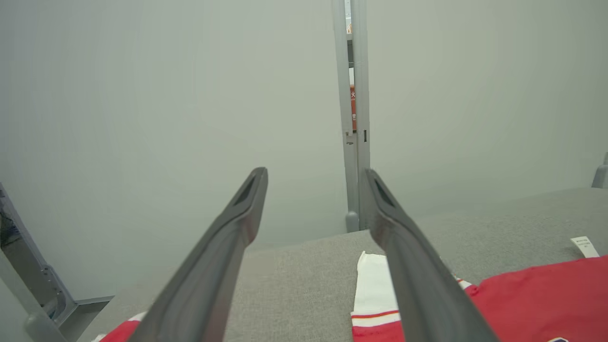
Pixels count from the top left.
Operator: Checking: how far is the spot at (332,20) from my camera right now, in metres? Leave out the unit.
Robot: 0.559
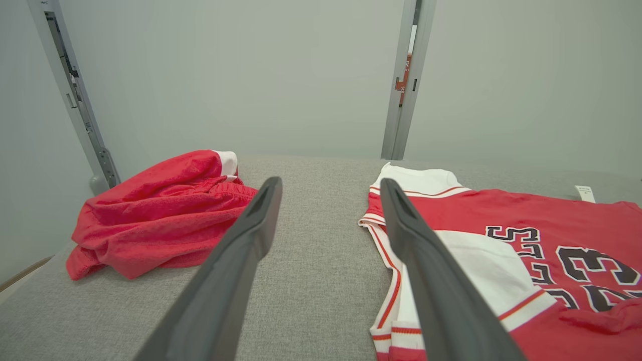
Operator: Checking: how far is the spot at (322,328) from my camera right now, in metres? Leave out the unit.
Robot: 0.205
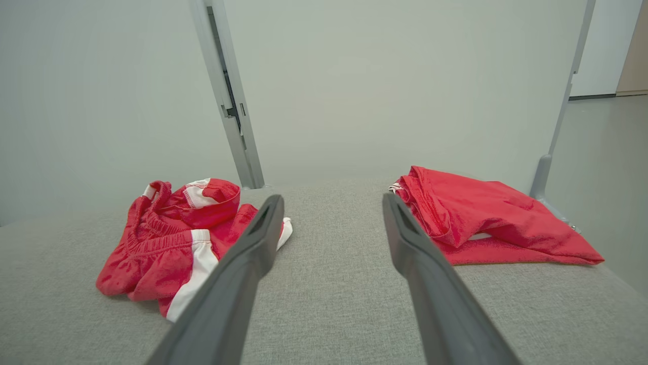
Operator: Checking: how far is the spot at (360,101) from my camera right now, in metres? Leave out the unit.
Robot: 0.718
